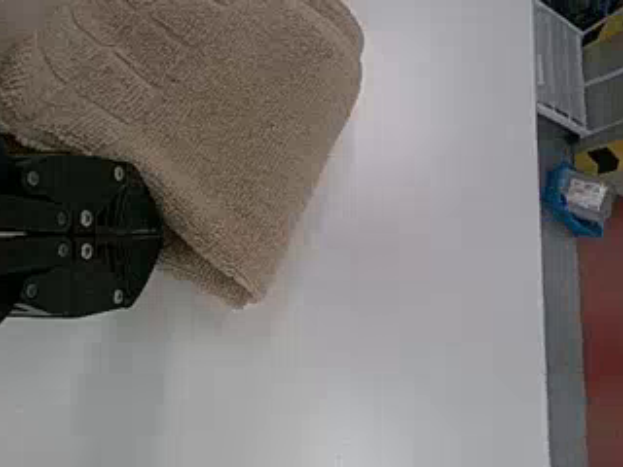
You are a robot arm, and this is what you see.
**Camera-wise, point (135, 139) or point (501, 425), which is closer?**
point (135, 139)

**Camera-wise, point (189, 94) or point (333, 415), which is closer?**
point (189, 94)

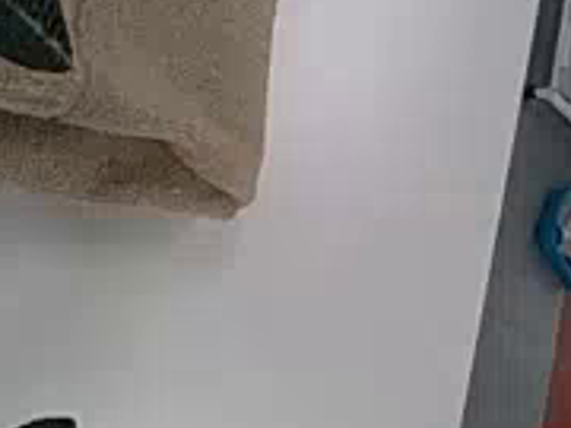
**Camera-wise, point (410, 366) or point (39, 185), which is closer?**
point (39, 185)

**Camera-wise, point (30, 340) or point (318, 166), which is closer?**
point (30, 340)

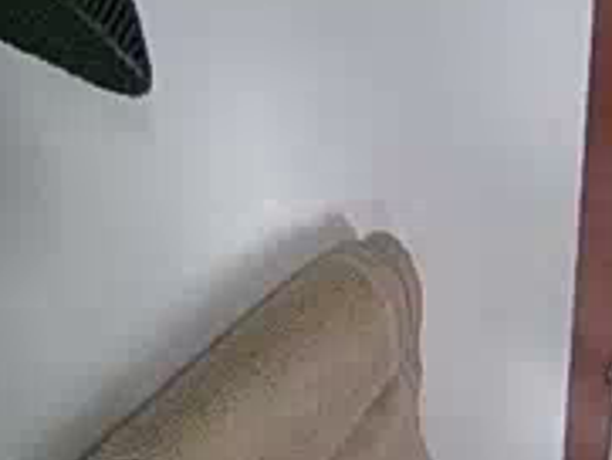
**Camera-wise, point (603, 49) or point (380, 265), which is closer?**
point (380, 265)

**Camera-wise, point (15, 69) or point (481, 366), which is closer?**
point (15, 69)

